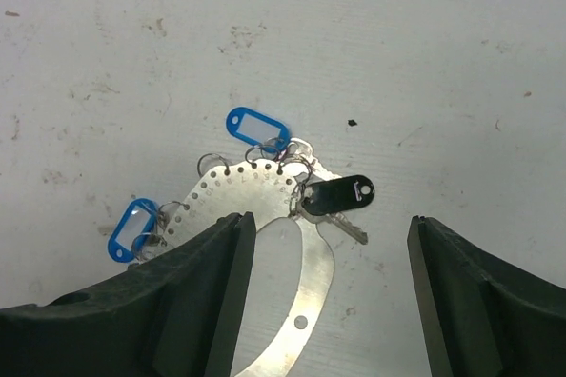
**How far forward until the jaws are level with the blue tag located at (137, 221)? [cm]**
Approx. 7.8 cm.

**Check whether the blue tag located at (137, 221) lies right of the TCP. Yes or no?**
No.

